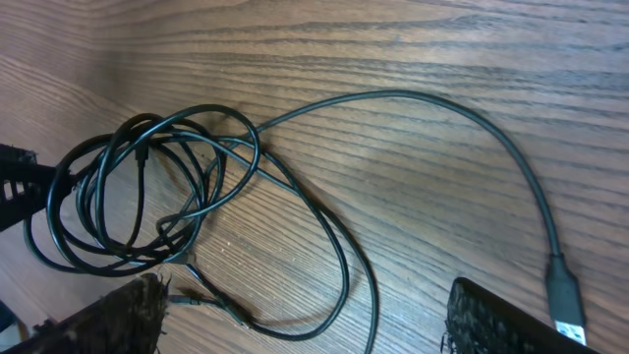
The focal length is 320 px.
in-hand camera vertical offset from the tool axis to the small connector near [566, 311]: Down by 61 millimetres.
approach-axis distance from fingertips to the small connector near [566, 311]: 49 millimetres.
left/right shift for the small connector near [566, 311]: Right by 132 millimetres.
